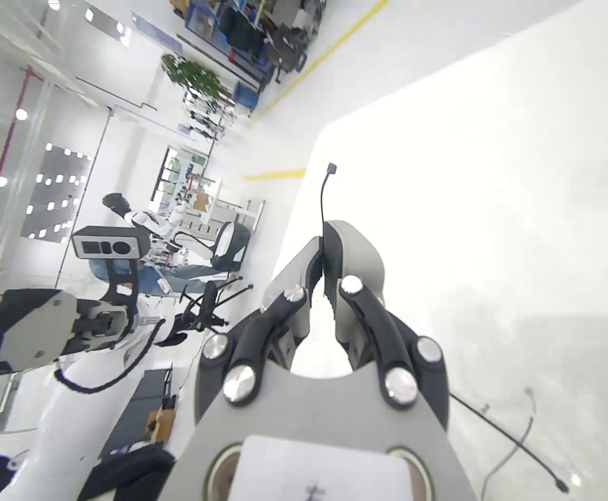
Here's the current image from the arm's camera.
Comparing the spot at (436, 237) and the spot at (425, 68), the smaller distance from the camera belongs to the spot at (436, 237).
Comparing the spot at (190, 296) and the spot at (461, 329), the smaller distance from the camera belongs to the spot at (461, 329).
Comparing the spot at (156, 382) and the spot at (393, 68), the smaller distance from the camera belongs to the spot at (393, 68).
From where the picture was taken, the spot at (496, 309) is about 0.19 meters away.
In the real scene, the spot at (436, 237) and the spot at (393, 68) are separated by 1.76 meters, point to point.
